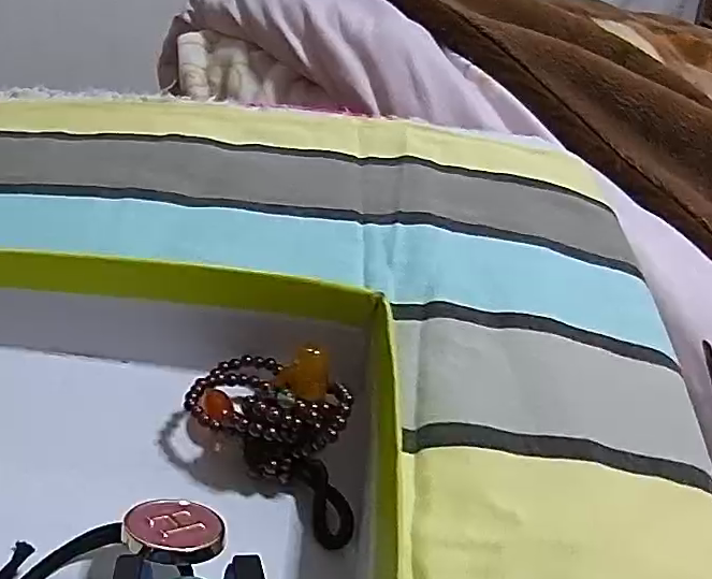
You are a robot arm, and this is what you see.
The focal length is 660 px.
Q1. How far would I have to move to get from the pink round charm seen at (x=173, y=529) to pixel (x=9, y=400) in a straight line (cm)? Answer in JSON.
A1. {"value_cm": 7.4}

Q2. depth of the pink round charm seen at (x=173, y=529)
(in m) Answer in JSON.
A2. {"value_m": 0.117}

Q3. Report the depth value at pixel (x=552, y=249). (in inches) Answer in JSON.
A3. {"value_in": 10.0}

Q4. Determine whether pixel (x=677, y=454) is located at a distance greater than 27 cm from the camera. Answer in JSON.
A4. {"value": false}

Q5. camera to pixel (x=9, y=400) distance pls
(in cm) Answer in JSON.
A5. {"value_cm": 15.8}

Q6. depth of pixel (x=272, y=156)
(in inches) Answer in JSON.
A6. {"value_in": 11.3}

